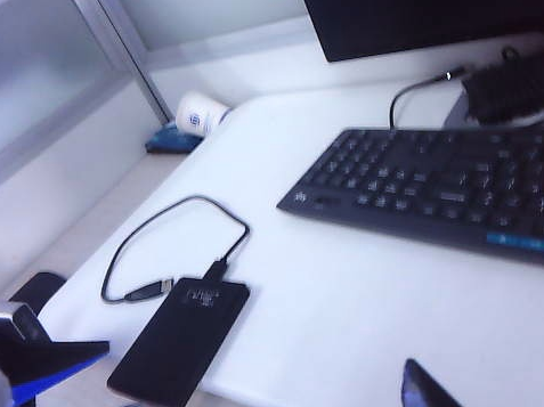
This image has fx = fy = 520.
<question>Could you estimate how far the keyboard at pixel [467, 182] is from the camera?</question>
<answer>roughly 42.6 cm</answer>
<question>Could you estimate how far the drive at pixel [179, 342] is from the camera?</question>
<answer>roughly 43.0 cm</answer>
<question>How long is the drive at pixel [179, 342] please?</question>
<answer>roughly 11.8 cm</answer>
